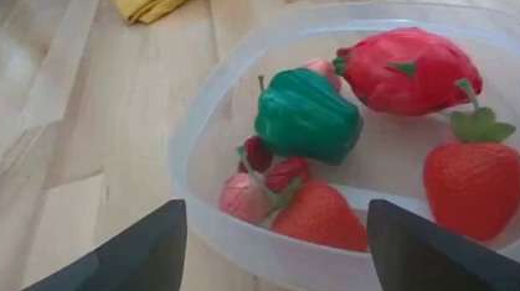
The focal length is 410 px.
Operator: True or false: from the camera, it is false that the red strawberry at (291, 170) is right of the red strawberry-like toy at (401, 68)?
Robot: true
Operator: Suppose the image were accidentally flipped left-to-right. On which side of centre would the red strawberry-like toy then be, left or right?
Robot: left
